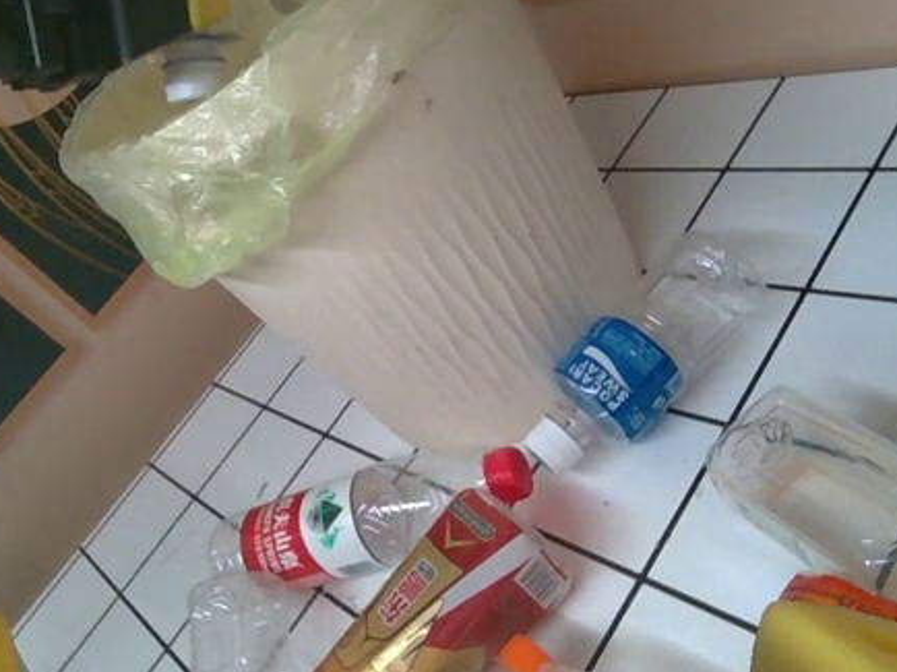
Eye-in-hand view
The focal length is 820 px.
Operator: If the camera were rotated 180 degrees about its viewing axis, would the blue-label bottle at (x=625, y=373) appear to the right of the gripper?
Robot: no
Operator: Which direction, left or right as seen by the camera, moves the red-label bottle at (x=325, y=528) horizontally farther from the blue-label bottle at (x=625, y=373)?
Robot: left
